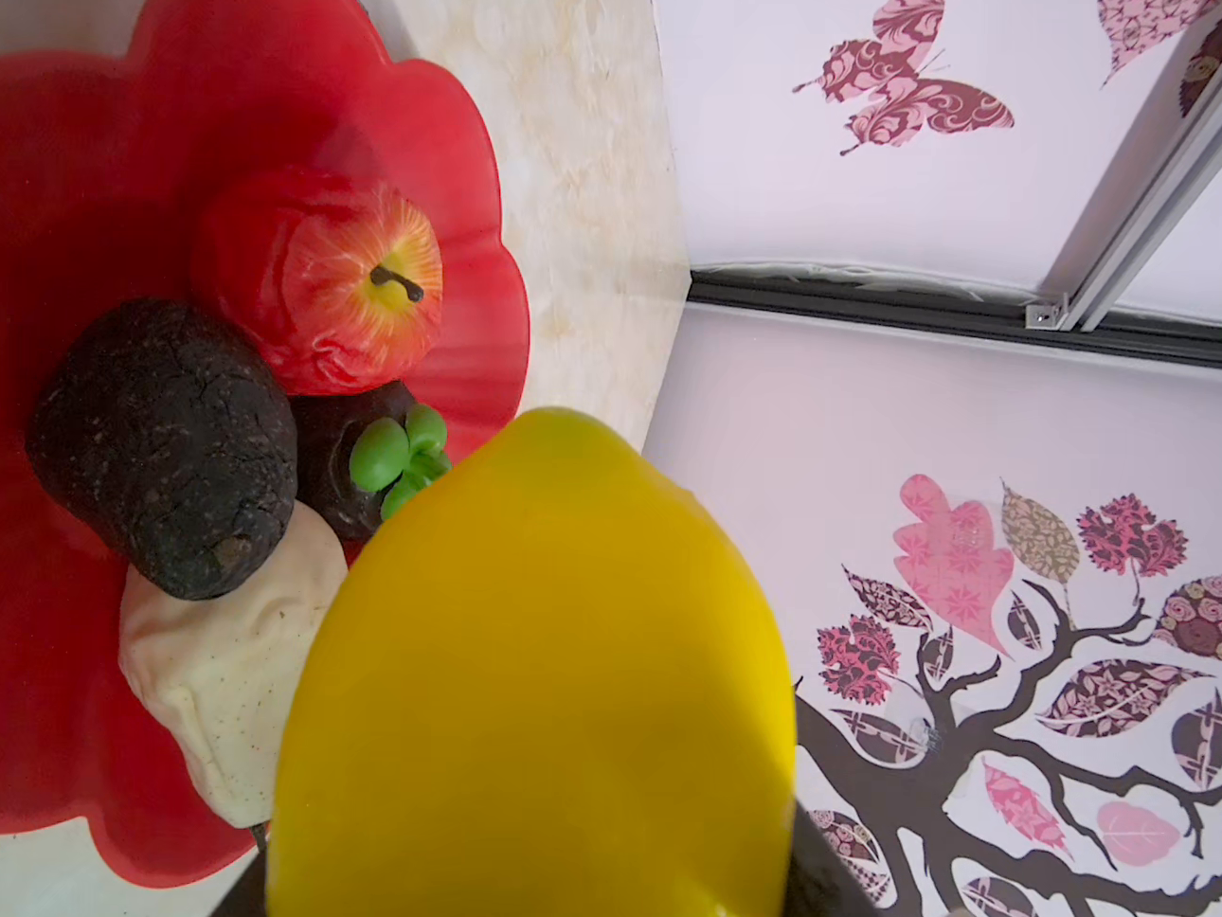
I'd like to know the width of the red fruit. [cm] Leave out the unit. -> 7.1
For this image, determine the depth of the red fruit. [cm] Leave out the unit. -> 17.2
